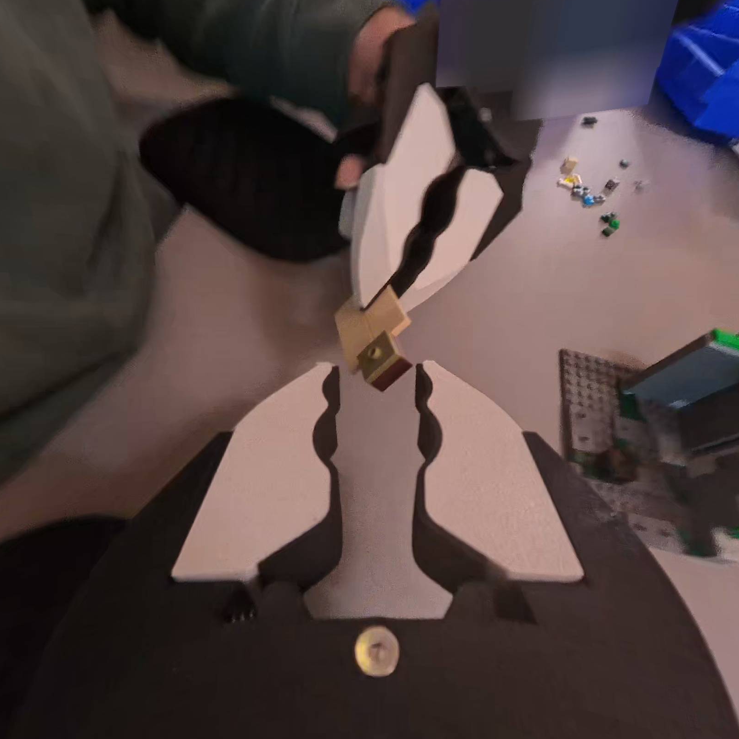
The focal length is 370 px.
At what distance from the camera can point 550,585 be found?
0.059 m

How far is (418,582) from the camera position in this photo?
182mm

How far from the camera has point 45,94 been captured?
0.164 m

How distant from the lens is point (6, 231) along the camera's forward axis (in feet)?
0.513

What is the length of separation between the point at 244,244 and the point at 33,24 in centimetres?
12.8

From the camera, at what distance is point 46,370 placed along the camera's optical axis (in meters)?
0.153

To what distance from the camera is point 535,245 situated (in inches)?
12.94

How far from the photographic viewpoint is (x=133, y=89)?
36.0 cm

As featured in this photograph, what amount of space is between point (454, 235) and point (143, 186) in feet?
0.742

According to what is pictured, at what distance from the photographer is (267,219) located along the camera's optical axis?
0.863 ft

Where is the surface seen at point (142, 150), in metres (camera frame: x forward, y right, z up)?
(0.287, -0.166, 0.160)

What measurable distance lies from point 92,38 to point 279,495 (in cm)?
27.7

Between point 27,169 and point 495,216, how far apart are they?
0.206 m

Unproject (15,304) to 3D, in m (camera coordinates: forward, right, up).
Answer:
(0.159, -0.146, 0.026)

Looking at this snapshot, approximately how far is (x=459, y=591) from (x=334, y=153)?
1.085ft

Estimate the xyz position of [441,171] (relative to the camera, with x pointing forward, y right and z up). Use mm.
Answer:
(168, 32, 87)

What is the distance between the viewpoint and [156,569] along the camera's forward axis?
6.2cm

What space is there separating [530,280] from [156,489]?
0.979 feet
